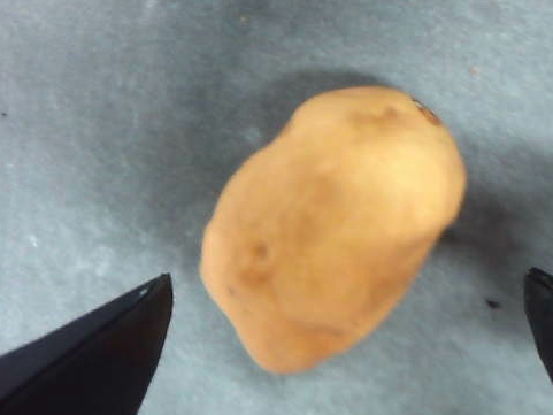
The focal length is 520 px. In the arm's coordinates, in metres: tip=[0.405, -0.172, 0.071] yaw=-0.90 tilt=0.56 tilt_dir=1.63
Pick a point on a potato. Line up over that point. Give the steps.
Potato: pixel (332, 223)
Where the gripper would land: (363, 282)
Error right in the picture ≈ -0.006 m
Error up in the picture ≈ 0.016 m
Picture right, in the arm's axes = (cos(yaw), sin(yaw)) = (cos(-0.90), sin(-0.90)) = (0.622, -0.783)
Picture up, in the arm's axes = (-sin(yaw), cos(yaw)) = (0.783, 0.622)
Move = error right * picture right + error up * picture up = -0.006 * (0.622, -0.783) + 0.016 * (0.783, 0.622) = (0.009, 0.015) m
New position = tip + move = (0.405, -0.172) + (0.009, 0.015) = (0.414, -0.157) m
Distance to move = sqrt(0.009^2 + 0.015^2) = 0.017 m
Lined up before the move (within 0.02 m)? 0.017 < 0.02, so yes
